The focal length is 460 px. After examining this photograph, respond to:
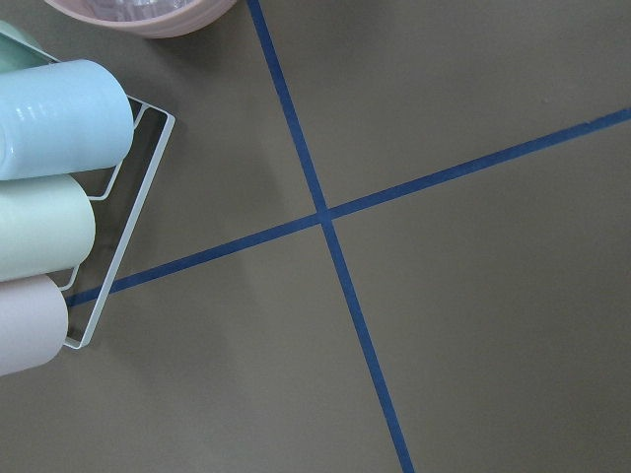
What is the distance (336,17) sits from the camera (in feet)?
1.314

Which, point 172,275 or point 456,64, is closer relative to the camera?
point 456,64

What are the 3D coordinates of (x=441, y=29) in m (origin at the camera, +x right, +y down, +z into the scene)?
(0.108, -0.181, 0.394)

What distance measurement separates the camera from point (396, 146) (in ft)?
1.317

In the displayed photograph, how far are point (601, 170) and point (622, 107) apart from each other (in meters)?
0.055

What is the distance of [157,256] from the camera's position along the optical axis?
16.65 inches

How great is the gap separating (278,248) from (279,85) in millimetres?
146

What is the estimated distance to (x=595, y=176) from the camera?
1.278 feet

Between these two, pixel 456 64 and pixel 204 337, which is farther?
pixel 204 337

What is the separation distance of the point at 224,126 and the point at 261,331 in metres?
0.189

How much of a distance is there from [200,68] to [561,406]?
1.434 feet

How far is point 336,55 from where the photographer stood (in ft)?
1.319

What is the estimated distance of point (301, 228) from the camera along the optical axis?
0.411m

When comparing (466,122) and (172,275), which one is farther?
(172,275)

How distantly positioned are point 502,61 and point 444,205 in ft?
0.432

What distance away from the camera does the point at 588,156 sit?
389 millimetres

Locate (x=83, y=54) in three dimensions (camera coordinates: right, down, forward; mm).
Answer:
(-214, -170, 420)

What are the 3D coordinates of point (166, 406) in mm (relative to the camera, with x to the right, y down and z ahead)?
(-140, 156, 428)

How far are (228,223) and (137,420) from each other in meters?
0.205

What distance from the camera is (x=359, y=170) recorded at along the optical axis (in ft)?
1.328

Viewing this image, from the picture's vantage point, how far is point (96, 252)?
0.426 metres
